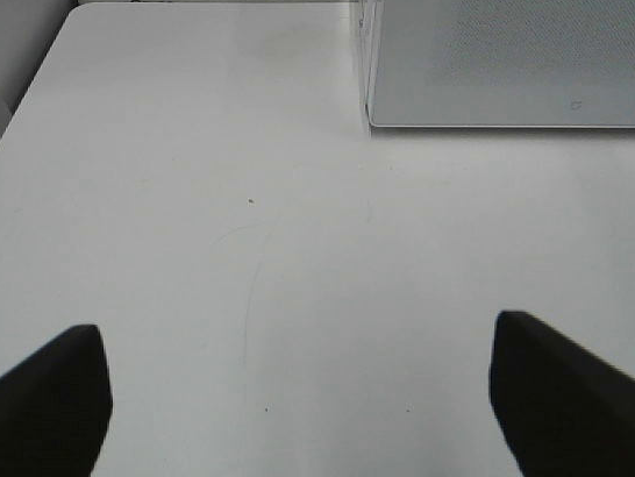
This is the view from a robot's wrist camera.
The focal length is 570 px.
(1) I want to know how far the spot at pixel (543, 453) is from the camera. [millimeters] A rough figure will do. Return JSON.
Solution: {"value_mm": 103}
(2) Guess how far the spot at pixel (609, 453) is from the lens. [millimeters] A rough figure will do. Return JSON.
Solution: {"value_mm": 83}
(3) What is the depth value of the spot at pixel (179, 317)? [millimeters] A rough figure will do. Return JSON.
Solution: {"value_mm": 416}
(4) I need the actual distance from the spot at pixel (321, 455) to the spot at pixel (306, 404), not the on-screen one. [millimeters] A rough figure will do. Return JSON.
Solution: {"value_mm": 34}
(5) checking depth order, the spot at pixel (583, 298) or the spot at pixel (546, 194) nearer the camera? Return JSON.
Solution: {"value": "spot at pixel (583, 298)"}
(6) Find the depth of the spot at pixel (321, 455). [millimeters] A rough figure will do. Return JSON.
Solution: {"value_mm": 354}
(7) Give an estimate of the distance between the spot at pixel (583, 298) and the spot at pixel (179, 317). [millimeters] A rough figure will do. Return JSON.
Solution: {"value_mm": 294}
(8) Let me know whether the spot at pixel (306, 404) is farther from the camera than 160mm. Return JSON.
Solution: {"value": true}
